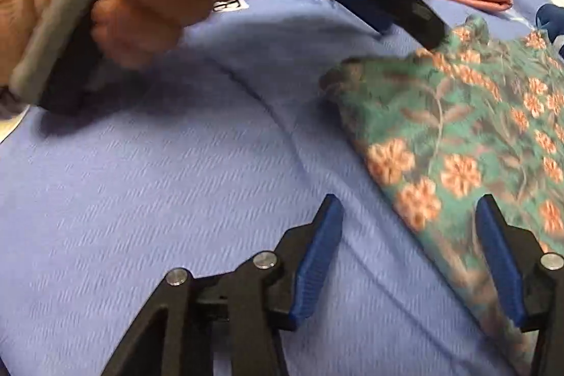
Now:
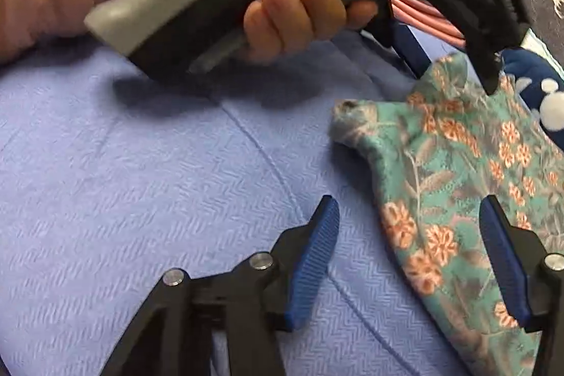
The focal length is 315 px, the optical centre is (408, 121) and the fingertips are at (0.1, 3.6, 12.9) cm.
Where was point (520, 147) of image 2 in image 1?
[550, 97]
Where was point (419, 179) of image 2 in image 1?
[442, 110]
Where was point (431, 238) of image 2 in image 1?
[449, 167]
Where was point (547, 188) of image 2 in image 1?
out of view
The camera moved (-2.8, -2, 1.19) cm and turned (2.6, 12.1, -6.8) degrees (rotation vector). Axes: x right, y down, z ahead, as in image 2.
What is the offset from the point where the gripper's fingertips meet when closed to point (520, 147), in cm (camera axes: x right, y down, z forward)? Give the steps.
In image 1: (550, 97)
Lens distortion: too large to triangulate
Estimated depth ≈ 26.7 cm
Right of the camera ≈ 10.0 cm
Down from the camera ≈ 2.3 cm
From the fingertips = (right, down, depth) - fingertips = (10.0, 2.3, 26.7) - (0.1, 3.6, 12.9) = (9.9, -1.3, 13.8) cm
Between the fingers? no
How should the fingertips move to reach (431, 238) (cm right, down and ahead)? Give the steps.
In image 1: (449, 167)
Lens distortion: small
With the camera's turn undone = (449, 167) rotated by (-2.6, -12.1, 6.8) degrees = (376, 182)
Disparity in y = 182 - 238 = -56 px
Pixels from centre = 182 - 121 = 61 px
Depth = (focal length · move down - pixels from centre · move ahead) / disparity = (315 · (-2) - 61 · 1.19) / (-56) = (-630 - 72.59) / (-56) = -702.59 / (-56) = 12.5 cm
Right of the camera ≈ 1.0 cm
Down from the camera ≈ 4.9 cm
From the fingertips = (right, down, depth) - fingertips = (1.0, 4.9, 12.5) - (0.1, 3.6, 12.9) = (0.9, 1.3, -0.4) cm
Between the fingers? maybe
